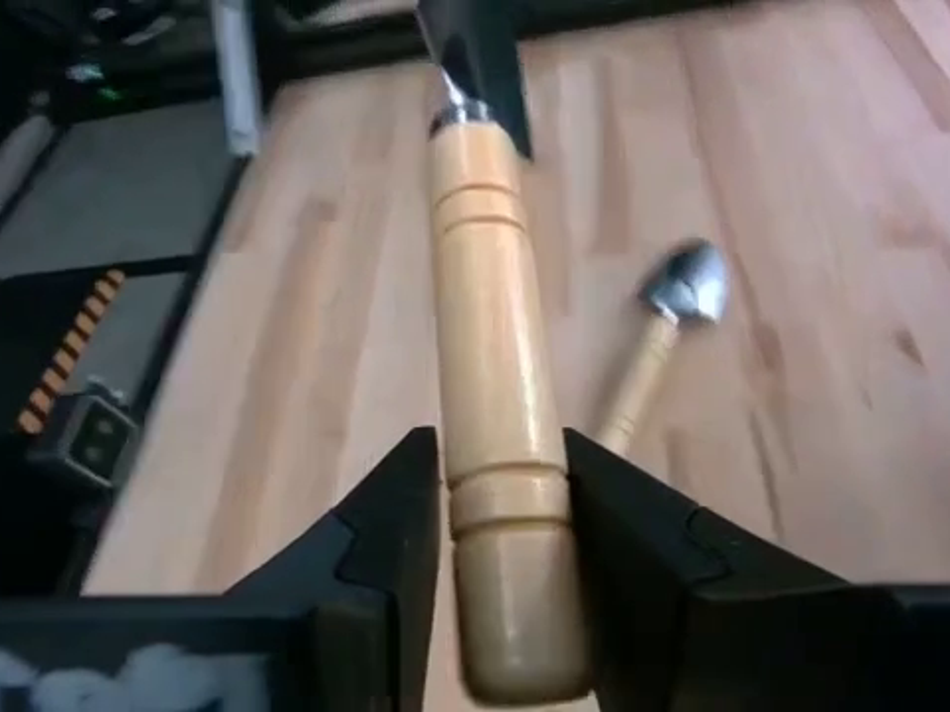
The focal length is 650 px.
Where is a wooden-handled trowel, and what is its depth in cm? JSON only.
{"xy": [521, 633], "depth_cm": 8.1}
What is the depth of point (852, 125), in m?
0.432
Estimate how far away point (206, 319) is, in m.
0.465
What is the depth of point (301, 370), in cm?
41.5
